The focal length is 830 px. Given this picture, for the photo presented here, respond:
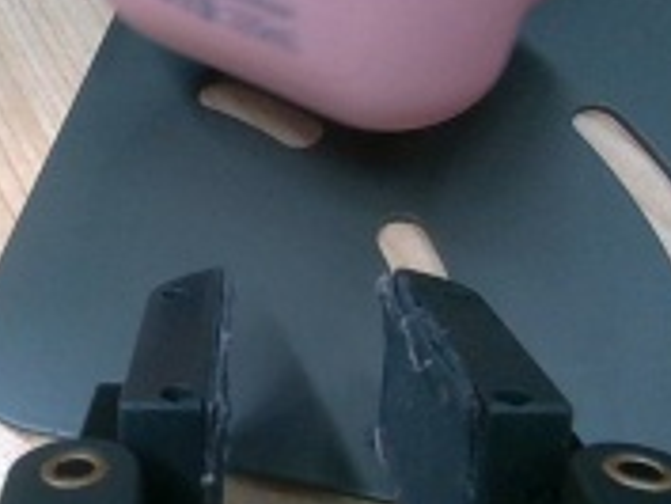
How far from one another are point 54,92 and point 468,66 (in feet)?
0.26

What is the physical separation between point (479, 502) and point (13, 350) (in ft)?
0.25

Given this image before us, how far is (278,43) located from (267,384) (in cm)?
4.8

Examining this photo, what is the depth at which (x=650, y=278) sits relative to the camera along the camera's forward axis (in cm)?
12.7

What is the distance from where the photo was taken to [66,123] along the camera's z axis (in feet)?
0.48

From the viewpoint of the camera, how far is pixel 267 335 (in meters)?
0.12

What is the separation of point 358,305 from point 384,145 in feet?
0.11

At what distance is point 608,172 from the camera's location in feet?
0.46

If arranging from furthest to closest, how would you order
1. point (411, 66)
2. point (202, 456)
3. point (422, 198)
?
1. point (422, 198)
2. point (411, 66)
3. point (202, 456)

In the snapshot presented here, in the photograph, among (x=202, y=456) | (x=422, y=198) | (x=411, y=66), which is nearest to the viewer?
(x=202, y=456)

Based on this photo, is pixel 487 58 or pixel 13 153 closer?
pixel 487 58

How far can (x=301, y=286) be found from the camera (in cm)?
12.6

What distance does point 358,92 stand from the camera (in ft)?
0.39

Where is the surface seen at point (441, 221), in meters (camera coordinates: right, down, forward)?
(0.016, -0.005, 0.134)

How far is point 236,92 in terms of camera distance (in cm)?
15.1

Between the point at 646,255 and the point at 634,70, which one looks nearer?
the point at 646,255

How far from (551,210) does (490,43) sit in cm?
3.2

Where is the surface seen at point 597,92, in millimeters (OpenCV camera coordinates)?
(44, -27, 150)

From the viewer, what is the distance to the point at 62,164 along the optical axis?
0.14 m

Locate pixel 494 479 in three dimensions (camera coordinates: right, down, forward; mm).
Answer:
(13, 19, 71)

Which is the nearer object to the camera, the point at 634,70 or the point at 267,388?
the point at 267,388

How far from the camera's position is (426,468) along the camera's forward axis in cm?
8.1

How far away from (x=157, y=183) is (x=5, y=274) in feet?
0.10
